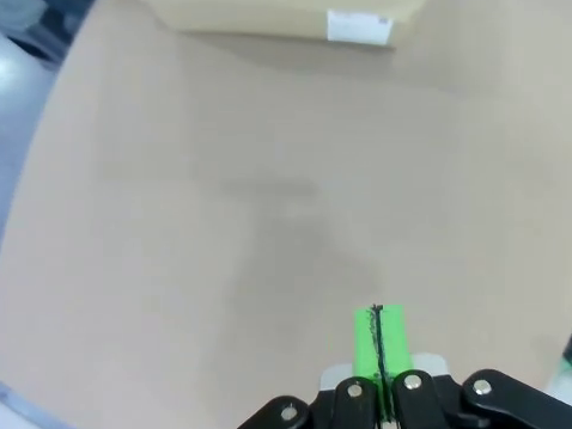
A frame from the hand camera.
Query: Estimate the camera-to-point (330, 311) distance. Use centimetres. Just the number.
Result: 39
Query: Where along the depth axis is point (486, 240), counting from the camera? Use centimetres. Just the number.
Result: 38
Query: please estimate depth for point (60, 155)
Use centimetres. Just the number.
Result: 39
